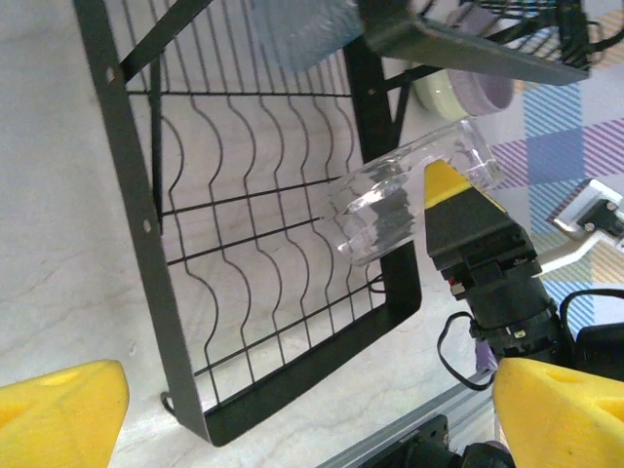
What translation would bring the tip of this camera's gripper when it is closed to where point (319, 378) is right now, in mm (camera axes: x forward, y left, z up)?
(237, -10, -89)

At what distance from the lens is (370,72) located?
419 mm

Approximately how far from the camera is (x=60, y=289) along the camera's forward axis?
0.844 feet

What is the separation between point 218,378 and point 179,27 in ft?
0.89

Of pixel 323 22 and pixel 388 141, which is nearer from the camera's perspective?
pixel 323 22

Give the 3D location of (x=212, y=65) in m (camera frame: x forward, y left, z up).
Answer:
(0.343, 0.085, 0.153)

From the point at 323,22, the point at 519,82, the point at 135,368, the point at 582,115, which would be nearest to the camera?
the point at 135,368

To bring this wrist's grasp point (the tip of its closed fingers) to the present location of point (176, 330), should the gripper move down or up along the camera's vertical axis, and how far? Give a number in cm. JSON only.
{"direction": "down", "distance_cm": 2.6}

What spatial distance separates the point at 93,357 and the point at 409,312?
317 mm

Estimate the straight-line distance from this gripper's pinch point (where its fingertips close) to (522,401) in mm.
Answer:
47

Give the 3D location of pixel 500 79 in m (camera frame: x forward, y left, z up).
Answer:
(0.584, -0.299, 0.240)

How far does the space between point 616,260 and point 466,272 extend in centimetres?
50.6

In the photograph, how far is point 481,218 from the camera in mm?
253

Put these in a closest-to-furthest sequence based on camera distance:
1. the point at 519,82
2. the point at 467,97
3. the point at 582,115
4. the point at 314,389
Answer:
the point at 314,389
the point at 467,97
the point at 582,115
the point at 519,82

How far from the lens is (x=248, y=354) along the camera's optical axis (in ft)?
1.17

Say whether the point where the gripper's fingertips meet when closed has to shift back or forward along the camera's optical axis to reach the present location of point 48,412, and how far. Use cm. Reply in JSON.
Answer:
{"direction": "back", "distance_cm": 2.6}

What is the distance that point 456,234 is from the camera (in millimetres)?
261

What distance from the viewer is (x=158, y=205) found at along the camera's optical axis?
23.9 centimetres

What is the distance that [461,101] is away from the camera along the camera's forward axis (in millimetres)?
525

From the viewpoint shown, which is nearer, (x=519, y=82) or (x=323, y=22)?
(x=323, y=22)

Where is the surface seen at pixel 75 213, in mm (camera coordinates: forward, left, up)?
(265, 161, 15)

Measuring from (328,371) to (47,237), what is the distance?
0.24 m

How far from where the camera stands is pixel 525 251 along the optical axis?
9.88 inches

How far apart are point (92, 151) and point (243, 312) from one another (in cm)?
18.2

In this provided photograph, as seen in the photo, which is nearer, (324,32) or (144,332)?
(144,332)

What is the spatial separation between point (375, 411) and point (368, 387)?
0.04 meters

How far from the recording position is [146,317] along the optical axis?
0.30 meters
